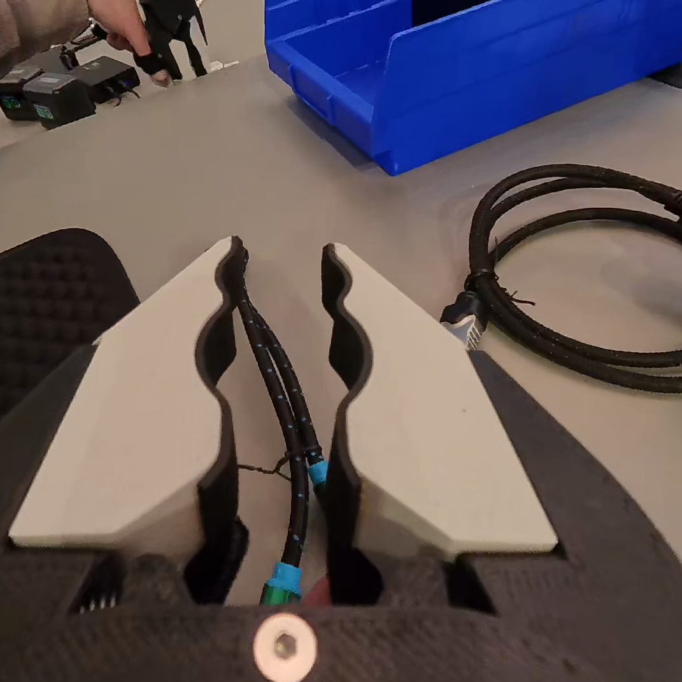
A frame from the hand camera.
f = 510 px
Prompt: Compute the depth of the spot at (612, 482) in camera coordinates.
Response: Along the camera's viewing axis, the spot at (612, 482) is 0.077 m out.

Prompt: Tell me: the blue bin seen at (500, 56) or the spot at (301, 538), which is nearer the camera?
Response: Looking at the blue bin seen at (500, 56) and the spot at (301, 538), what sits nearer the lens is the spot at (301, 538).

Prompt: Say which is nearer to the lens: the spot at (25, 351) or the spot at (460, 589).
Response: The nearer to the camera, of the spot at (25, 351) and the spot at (460, 589), is the spot at (460, 589).

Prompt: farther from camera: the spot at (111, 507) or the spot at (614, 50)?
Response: Between the spot at (111, 507) and the spot at (614, 50), the object deeper in the scene is the spot at (614, 50).

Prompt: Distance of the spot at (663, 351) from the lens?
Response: The depth of the spot at (663, 351) is 0.249 m.

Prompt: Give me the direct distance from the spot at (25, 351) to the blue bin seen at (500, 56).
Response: The blue bin seen at (500, 56) lies at a distance from the spot at (25, 351) of about 0.343 m.

